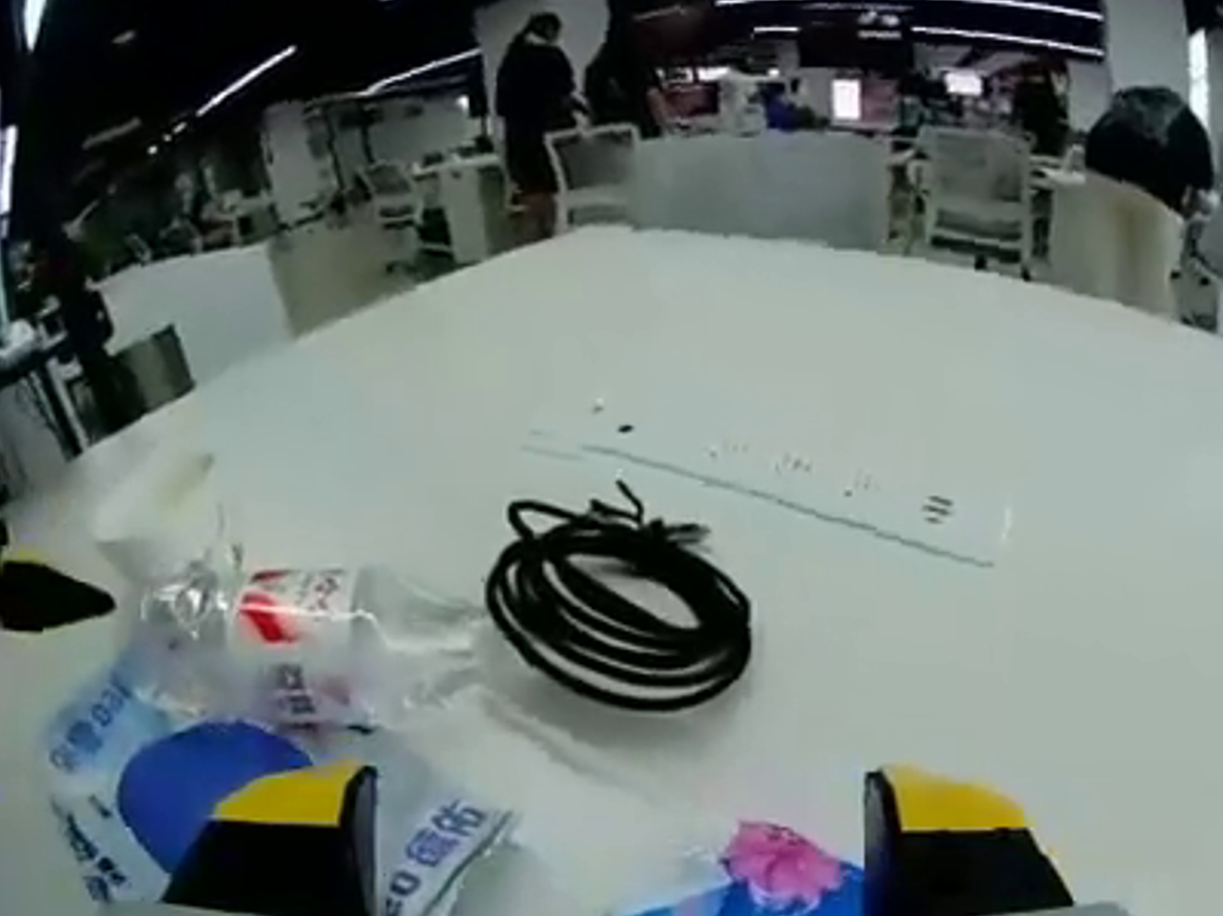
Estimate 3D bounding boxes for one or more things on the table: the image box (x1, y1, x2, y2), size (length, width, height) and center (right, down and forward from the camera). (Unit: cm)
black coiled cable: [484, 484, 751, 711]; [14.9, 9.9, 4.1]; [0.1, 4.6, 27.2] cm

